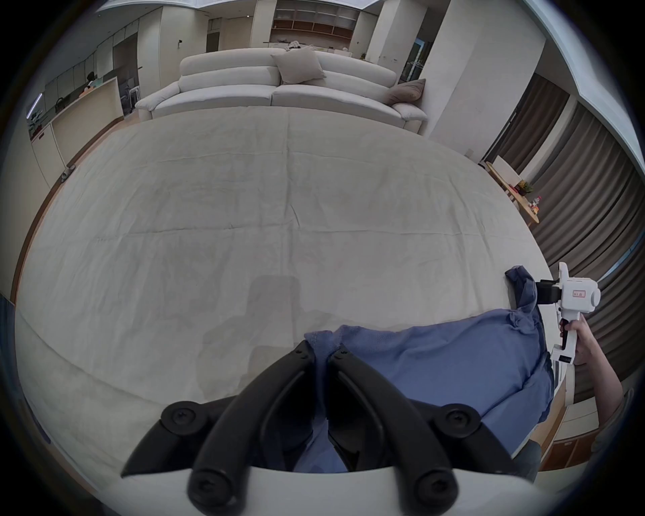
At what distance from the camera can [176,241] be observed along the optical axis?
202mm

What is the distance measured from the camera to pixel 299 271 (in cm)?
21.8

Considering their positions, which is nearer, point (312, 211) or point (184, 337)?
point (184, 337)

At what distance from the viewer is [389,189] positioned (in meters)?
0.35

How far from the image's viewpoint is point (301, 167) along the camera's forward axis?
0.33m

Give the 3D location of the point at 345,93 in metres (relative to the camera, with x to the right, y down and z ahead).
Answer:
(0.213, -1.512, 1.310)

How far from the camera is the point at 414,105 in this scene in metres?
1.28

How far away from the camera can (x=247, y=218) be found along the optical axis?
0.24 metres

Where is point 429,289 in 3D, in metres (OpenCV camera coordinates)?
(0.153, 0.044, 0.242)

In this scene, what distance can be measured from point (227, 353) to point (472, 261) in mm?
420

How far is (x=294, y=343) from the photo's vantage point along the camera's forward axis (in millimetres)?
176

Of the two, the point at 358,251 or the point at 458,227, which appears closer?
the point at 358,251

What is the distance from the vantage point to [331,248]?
0.24 m

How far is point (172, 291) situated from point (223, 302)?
0.07m

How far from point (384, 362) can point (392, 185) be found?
331 millimetres

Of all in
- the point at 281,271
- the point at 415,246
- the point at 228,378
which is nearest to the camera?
the point at 228,378

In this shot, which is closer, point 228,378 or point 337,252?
point 228,378

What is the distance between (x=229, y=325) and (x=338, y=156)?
1.239ft

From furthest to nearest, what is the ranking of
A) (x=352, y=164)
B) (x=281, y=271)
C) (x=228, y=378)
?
(x=352, y=164)
(x=281, y=271)
(x=228, y=378)

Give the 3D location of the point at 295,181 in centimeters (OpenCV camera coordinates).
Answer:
(-4.5, -13.0, 30.0)

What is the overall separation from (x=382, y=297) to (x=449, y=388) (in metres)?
0.14

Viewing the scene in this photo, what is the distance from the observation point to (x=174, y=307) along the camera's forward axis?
16.3 cm

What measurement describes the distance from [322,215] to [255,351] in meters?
0.20
